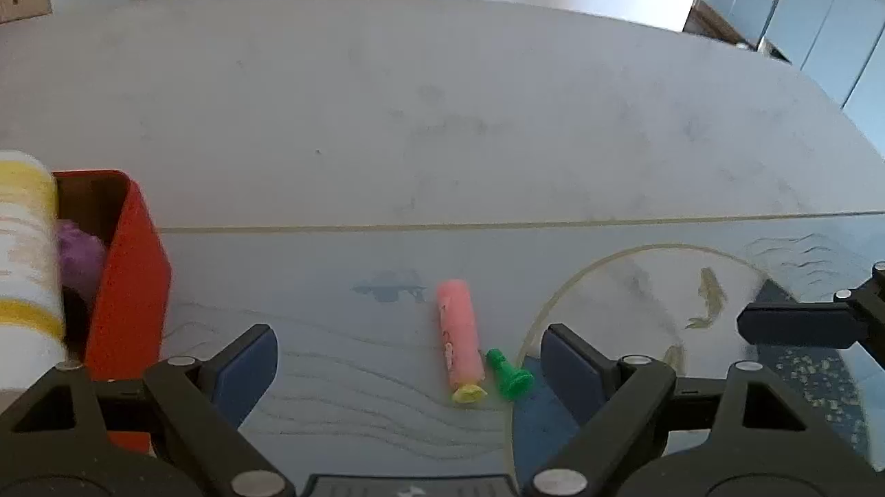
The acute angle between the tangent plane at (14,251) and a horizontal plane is 35°.
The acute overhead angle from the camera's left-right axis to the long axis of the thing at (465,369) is 84°.
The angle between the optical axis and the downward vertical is 39°.
